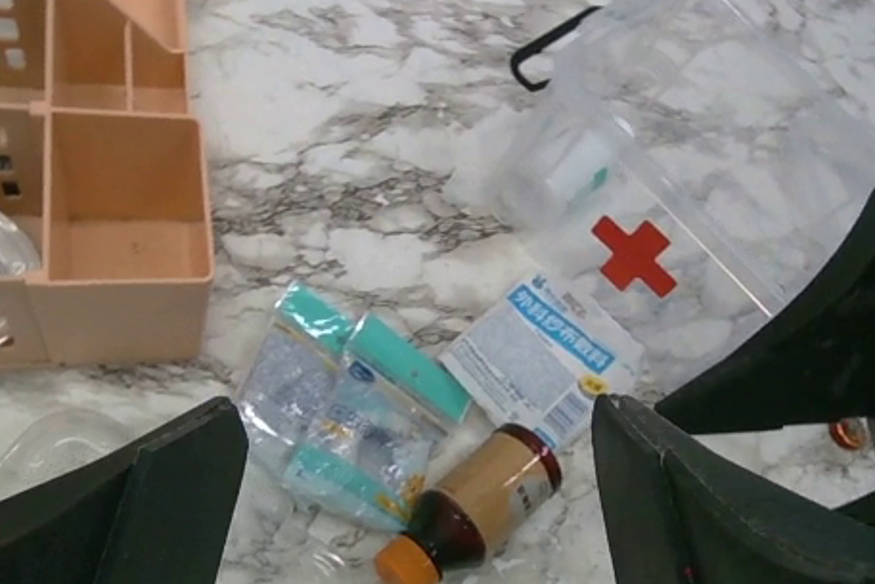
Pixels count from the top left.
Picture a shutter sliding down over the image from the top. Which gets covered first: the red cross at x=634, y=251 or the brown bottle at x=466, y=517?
The red cross.
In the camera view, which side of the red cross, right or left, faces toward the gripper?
Left.
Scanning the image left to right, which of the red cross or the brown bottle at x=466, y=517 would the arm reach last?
The red cross.
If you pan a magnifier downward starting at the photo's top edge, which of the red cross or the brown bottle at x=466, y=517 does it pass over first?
The red cross.
